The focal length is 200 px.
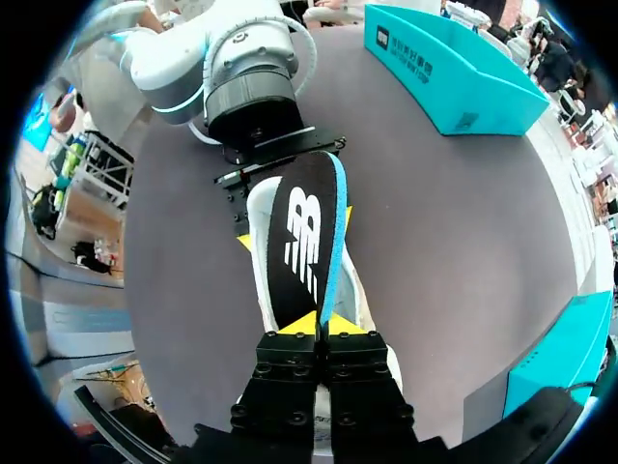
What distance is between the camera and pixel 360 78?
12.18 inches

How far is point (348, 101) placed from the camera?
293 millimetres

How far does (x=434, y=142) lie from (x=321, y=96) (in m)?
0.211

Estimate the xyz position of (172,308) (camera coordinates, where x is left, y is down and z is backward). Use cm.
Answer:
(23.1, 10.9, -23.4)

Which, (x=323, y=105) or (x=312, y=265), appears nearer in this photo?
(x=312, y=265)

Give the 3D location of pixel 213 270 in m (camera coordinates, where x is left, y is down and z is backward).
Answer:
(0.147, 0.043, -0.243)

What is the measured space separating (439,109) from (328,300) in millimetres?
333

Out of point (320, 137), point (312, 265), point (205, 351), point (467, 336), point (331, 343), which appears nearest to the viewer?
point (331, 343)

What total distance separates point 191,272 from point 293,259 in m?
0.220

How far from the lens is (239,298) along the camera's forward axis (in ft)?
0.762

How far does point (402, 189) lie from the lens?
0.815 ft

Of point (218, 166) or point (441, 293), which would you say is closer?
point (441, 293)

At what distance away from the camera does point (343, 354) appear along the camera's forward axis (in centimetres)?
7.2

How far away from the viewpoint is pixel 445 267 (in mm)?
221

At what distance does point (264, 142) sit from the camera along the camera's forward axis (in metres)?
0.164

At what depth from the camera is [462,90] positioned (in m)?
0.172

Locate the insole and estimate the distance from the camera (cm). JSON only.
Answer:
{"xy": [302, 232], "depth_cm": 10.7}

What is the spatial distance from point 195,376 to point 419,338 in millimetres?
320
